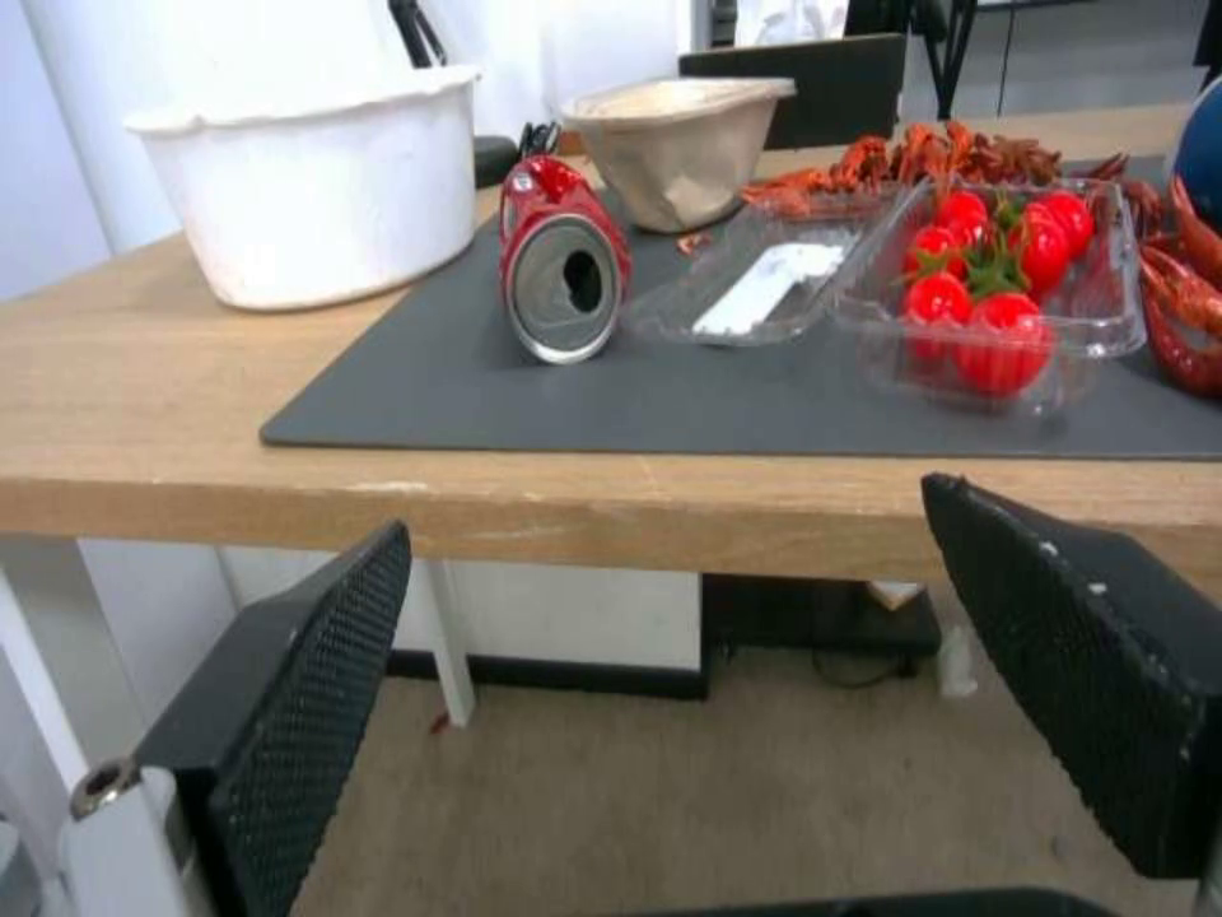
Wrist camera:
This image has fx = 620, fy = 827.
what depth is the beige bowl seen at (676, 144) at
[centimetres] 40.1
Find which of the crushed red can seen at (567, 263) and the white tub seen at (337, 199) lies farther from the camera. white tub
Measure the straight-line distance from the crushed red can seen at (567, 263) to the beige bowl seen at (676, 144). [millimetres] 155
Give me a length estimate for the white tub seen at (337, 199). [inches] 7.3
